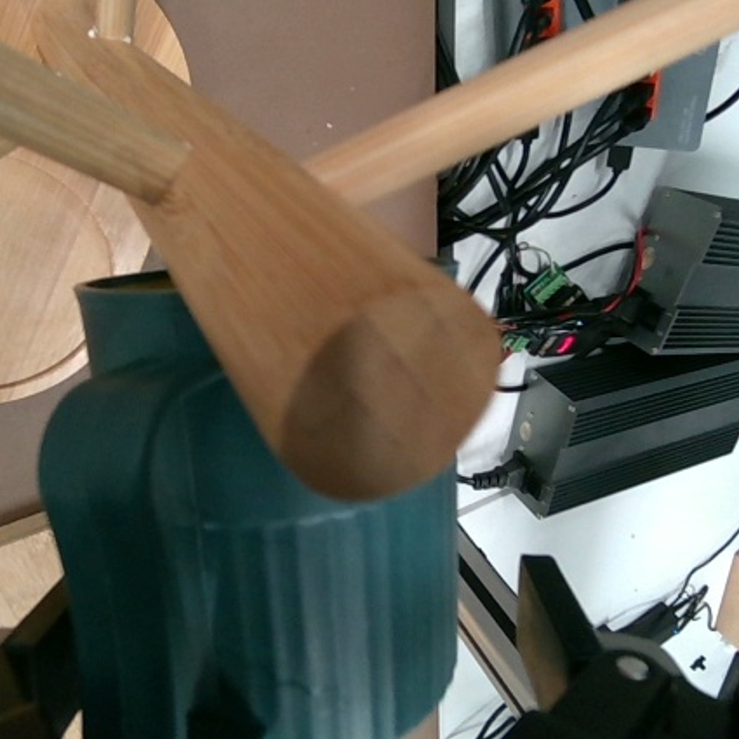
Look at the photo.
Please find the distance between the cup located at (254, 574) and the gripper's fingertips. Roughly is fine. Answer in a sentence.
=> The gap from the gripper tips to the cup located at (254, 574) is around 0.08 metres.
